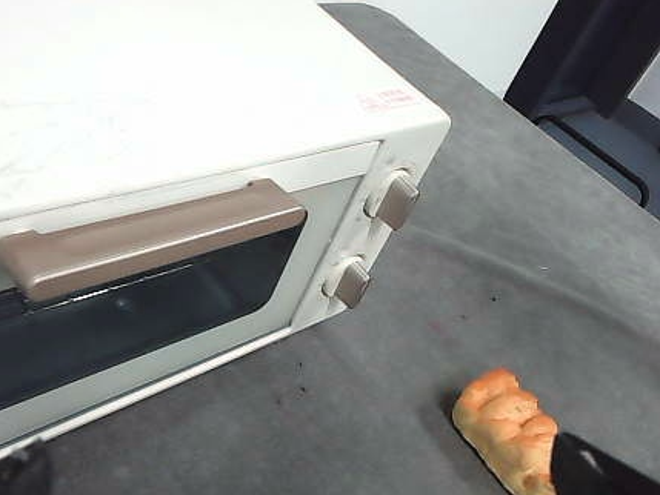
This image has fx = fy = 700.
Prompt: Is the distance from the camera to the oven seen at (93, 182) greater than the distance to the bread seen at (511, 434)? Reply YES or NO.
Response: NO

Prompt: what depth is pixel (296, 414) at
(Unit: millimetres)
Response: roughly 481 mm

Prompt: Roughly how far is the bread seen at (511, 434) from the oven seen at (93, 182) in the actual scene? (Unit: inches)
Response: roughly 13.8 in

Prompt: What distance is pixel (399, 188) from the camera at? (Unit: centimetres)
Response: roughly 42.3 cm

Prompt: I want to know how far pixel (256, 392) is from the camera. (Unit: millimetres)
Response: roughly 482 mm

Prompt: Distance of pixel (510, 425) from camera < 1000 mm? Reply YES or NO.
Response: YES

